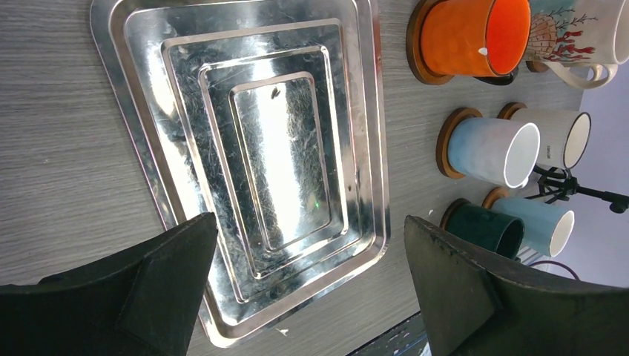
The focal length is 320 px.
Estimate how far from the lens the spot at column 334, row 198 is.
15.0 in.
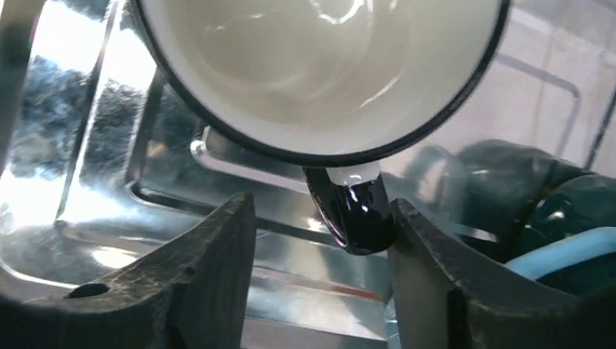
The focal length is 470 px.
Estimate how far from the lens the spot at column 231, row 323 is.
4.5 in.
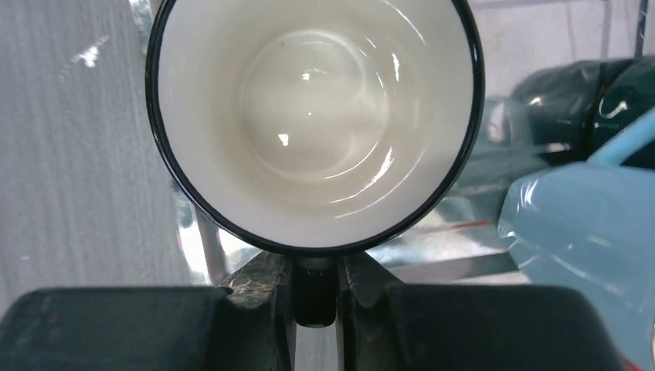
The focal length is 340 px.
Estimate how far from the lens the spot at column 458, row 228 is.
8.6 in.
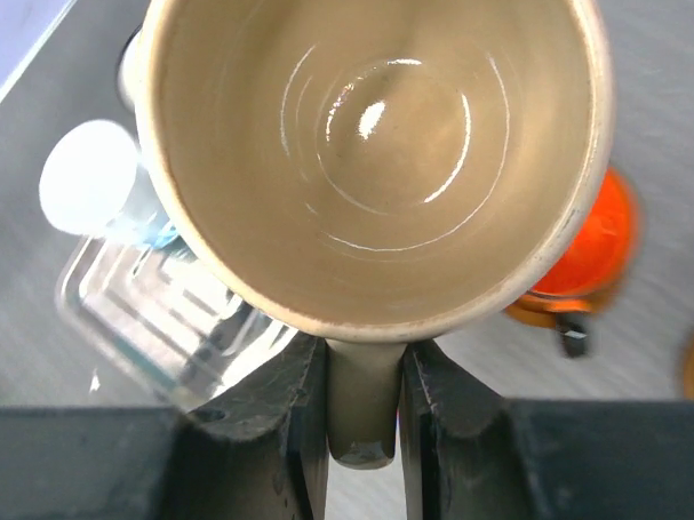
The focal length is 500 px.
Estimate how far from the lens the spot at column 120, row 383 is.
18.0 in.
